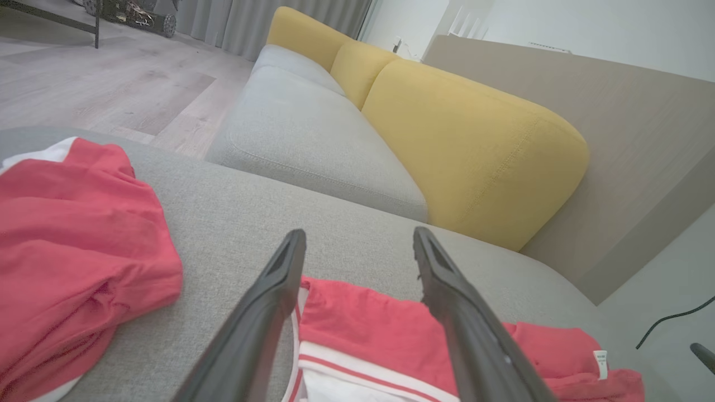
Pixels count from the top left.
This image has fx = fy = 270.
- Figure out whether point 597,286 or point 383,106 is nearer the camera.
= point 597,286
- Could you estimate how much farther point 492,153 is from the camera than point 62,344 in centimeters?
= 54
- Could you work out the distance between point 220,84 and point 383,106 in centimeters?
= 137
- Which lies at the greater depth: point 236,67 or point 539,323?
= point 236,67
